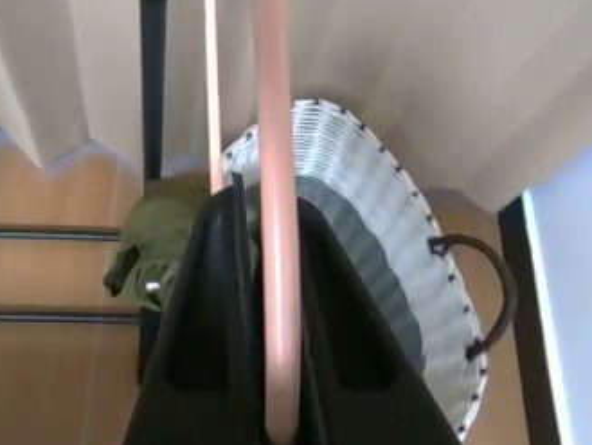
Which is farther from the spot the photo was taken from, the point at column 326, row 13 or the point at column 475, row 137?
1. the point at column 475, row 137 2. the point at column 326, row 13
1.
What distance is the point at column 117, row 420 from the camera at?
1. 0.946 m 2. 0.441 m
1.
How do the point at column 391, row 191 and the point at column 81, row 154 compare, which is closer to the camera?
1. the point at column 391, row 191 2. the point at column 81, row 154
1.
When you look at this photo, can you tell me which of the two, the point at column 571, row 278 or the point at column 29, row 22, is positioned farther away from the camera that took it?
1. the point at column 29, row 22 2. the point at column 571, row 278
2.
